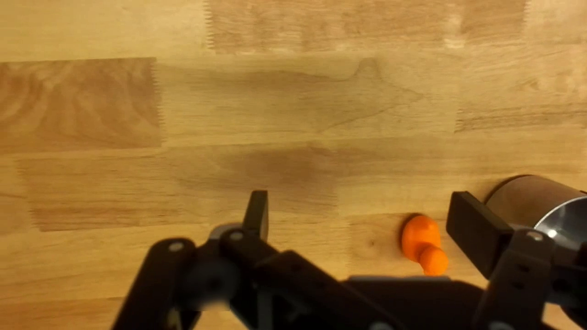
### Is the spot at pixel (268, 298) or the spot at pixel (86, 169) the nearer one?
The spot at pixel (268, 298)

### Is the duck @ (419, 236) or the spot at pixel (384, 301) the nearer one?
The spot at pixel (384, 301)

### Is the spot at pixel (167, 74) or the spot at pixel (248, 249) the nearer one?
The spot at pixel (248, 249)

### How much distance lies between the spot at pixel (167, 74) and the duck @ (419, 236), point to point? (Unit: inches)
10.7 inches

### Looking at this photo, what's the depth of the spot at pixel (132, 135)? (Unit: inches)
11.8 inches

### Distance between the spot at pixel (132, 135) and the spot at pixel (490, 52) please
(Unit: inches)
12.8 inches

